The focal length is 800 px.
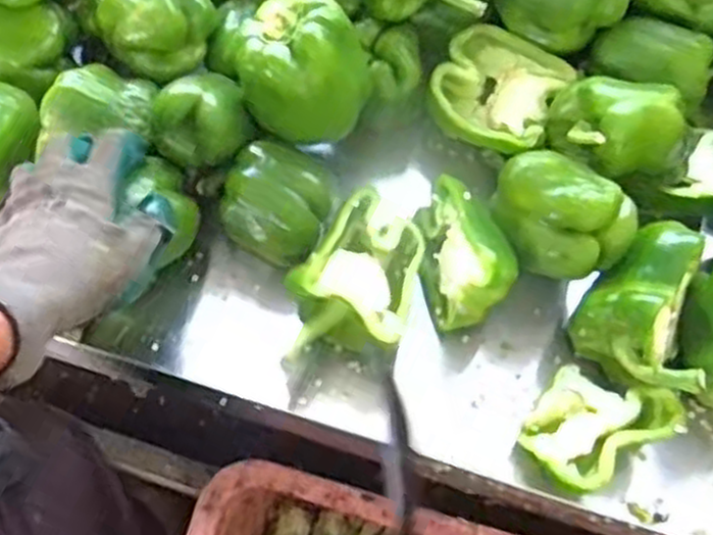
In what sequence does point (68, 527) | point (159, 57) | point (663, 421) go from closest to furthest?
1. point (68, 527)
2. point (663, 421)
3. point (159, 57)

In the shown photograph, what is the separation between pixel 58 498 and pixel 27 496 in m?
0.019

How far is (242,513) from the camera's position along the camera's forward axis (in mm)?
615

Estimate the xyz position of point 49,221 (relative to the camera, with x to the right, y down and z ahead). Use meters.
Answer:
(-0.167, -0.025, 0.426)

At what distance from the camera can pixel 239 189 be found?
527 mm

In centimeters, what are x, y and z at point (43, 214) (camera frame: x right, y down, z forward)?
(-17.1, -2.9, 42.9)

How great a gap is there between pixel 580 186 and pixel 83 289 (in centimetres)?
29.5

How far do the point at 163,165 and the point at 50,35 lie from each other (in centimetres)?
14.7

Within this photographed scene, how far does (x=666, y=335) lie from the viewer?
0.509m

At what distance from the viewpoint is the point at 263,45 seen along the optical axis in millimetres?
493

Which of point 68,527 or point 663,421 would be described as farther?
point 663,421

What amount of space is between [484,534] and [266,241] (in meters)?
0.236

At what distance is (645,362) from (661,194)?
0.456 ft

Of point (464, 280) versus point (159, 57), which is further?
point (159, 57)

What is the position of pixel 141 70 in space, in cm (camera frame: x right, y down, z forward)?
(-15.2, -13.9, 55.5)

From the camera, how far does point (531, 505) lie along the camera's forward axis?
1.671 feet

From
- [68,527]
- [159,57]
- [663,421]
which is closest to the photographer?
[68,527]

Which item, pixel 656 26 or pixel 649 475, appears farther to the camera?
pixel 656 26

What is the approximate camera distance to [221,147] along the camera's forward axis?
1.709 feet

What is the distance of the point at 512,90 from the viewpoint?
1.909 ft

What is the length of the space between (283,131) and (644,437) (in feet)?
0.935

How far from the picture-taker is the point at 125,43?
0.544m

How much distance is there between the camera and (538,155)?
1.757 feet
